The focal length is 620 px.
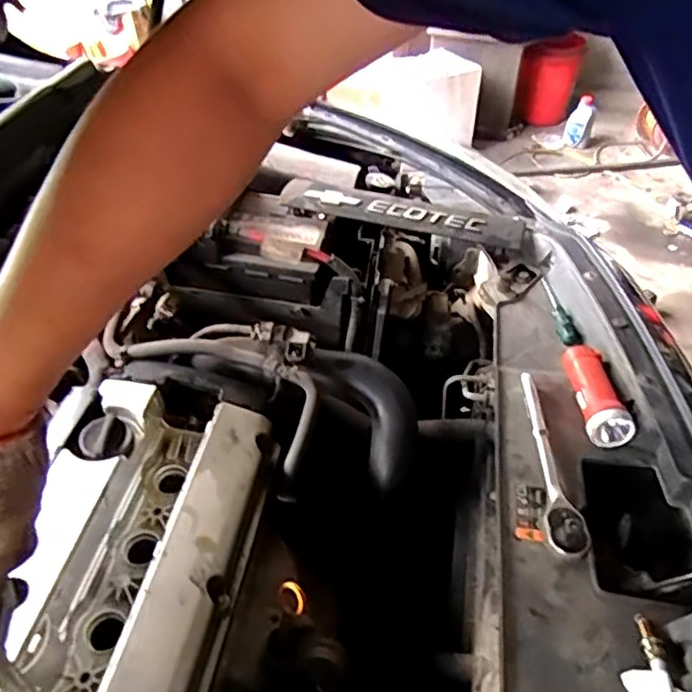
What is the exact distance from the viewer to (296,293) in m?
0.904

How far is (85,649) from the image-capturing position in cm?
57.9

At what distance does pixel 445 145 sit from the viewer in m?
2.737

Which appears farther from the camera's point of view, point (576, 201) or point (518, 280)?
point (576, 201)

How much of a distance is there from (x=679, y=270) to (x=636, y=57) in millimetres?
2130

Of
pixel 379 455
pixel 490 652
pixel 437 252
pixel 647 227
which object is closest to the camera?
pixel 490 652

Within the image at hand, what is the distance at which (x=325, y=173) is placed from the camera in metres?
1.059

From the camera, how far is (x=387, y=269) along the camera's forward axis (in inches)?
37.04

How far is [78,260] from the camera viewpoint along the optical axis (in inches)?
13.96

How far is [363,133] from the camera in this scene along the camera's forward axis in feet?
3.525

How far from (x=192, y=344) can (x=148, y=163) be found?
0.420 meters

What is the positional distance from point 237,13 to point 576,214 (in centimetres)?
233.2

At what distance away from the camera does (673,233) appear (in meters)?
2.320

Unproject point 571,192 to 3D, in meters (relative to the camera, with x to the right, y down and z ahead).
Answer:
(0.924, -0.630, 2.556)

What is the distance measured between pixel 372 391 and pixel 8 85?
0.943m

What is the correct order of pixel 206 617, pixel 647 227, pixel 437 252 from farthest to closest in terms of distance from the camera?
pixel 647 227
pixel 437 252
pixel 206 617

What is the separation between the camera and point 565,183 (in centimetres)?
262.2

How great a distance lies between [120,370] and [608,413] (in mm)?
538

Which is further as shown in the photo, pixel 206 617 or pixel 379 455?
pixel 379 455

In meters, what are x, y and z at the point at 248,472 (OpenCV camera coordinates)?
(-0.104, 0.135, 0.661)

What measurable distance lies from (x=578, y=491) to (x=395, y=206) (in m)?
0.500

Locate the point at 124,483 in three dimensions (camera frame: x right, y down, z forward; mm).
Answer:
(-229, 143, 644)

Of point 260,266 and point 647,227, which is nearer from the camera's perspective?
point 260,266
